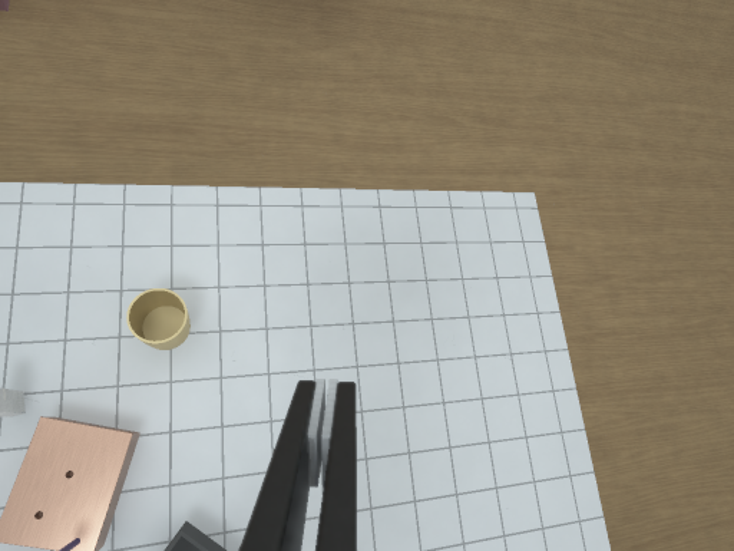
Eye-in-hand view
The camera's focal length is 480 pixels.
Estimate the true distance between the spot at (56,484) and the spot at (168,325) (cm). about 16.5 cm
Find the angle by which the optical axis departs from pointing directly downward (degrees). about 22°
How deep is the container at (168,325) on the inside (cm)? about 5.6 cm
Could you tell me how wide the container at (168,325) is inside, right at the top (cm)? about 4.8 cm
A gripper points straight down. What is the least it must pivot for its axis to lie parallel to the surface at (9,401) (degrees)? about 0°
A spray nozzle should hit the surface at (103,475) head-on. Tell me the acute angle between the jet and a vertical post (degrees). about 0°
